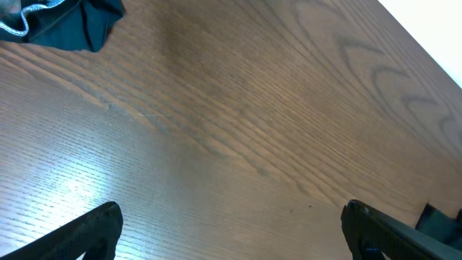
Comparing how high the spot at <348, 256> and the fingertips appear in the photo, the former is lower.
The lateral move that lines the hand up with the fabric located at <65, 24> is 0.16 metres to the left.
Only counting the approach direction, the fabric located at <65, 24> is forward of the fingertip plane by 0.17 metres.
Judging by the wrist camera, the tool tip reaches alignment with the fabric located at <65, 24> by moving up.
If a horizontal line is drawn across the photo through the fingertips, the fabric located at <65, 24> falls above it.
